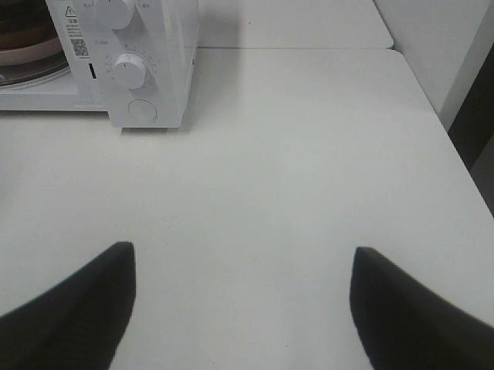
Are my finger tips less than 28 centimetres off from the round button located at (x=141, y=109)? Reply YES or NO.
NO

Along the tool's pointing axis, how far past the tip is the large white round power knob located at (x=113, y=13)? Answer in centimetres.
32.4 centimetres along the approach axis.

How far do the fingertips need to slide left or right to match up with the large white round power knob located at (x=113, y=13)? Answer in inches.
5.0 inches to the left to line up with the large white round power knob located at (x=113, y=13).

